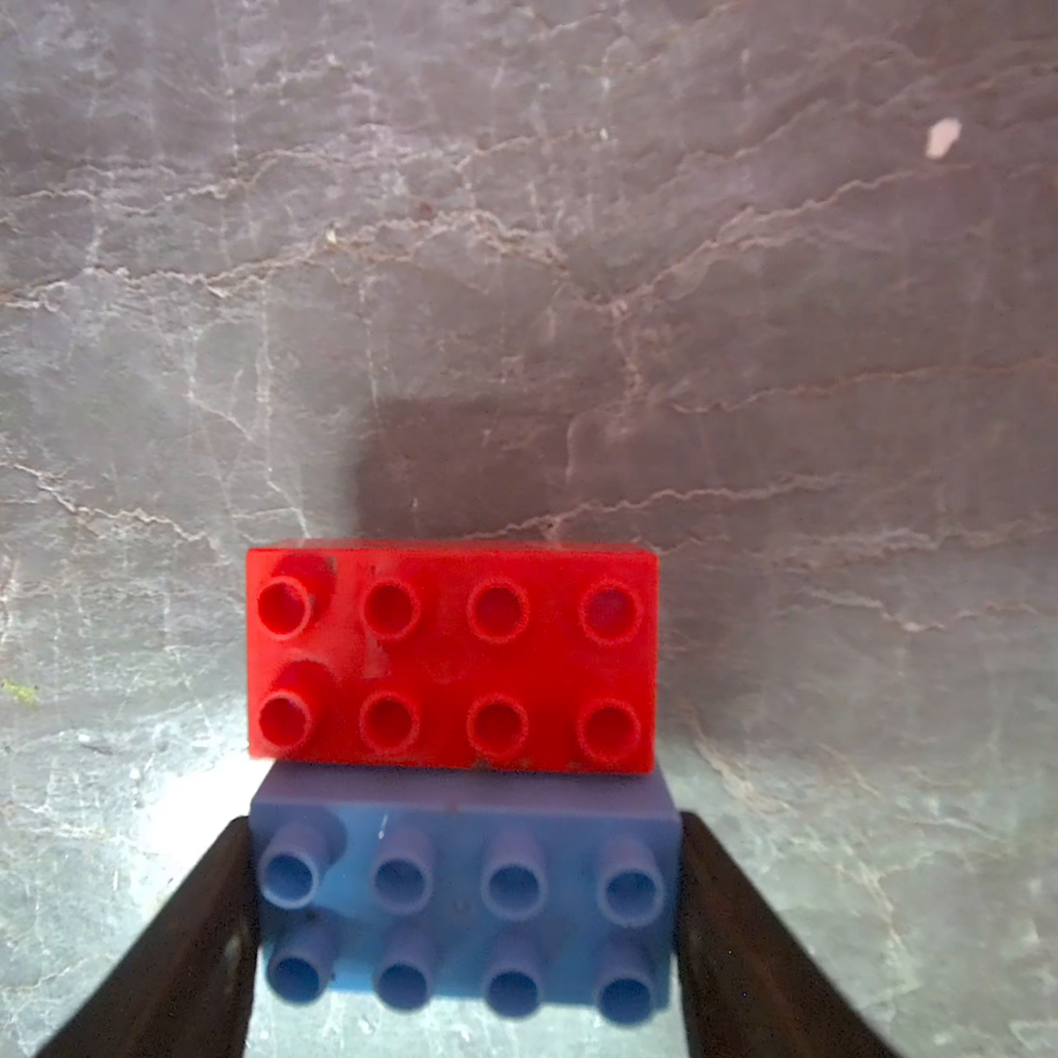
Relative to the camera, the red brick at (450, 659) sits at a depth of 8.9 centimetres.
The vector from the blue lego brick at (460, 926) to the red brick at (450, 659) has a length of 3.6 centimetres.
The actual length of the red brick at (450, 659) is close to 6.3 centimetres.
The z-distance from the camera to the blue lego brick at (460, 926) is 8.6 centimetres.
